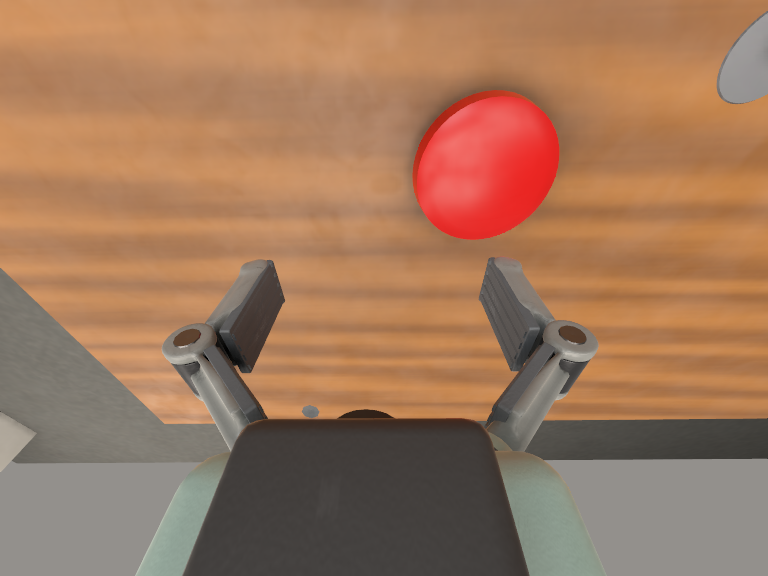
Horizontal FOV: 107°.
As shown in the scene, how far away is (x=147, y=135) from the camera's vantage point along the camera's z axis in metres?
0.197

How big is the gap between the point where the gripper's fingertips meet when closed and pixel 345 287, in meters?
0.147

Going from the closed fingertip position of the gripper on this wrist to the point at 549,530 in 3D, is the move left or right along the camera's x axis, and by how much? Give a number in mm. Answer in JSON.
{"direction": "right", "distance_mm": 26}

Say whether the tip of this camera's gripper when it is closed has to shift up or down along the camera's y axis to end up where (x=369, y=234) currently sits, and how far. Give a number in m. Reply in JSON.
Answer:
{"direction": "up", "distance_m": 0.041}

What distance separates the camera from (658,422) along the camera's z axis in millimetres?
2121

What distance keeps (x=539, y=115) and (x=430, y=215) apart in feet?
0.277

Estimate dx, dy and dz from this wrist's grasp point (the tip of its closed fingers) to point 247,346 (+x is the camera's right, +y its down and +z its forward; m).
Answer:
(-0.050, 0.026, -0.030)

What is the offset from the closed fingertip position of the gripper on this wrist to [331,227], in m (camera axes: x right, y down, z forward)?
(-0.043, -0.046, 0.103)

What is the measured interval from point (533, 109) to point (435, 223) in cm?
8.7

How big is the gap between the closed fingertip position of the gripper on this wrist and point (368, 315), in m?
0.170

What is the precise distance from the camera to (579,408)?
1.374 ft

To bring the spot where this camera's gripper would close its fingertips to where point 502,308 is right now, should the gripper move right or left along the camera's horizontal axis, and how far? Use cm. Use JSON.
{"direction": "right", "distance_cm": 4.8}

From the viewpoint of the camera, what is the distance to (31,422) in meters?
2.168

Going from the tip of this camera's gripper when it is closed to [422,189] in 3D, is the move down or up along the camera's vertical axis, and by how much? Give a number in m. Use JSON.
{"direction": "up", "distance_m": 0.062}

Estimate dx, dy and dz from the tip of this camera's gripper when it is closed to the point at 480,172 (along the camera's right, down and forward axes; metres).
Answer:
(0.063, -0.069, 0.046)

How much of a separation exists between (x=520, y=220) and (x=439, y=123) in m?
0.089

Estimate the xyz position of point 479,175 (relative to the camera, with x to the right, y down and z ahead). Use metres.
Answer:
(0.061, -0.072, 0.183)

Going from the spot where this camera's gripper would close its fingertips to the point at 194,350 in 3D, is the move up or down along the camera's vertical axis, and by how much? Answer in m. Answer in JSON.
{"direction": "down", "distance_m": 0.024}

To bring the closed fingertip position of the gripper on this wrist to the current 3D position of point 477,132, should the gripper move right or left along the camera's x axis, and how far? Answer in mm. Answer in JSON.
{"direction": "right", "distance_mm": 56}

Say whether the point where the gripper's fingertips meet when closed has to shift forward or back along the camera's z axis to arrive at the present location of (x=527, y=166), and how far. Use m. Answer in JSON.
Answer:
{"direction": "forward", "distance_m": 0.043}
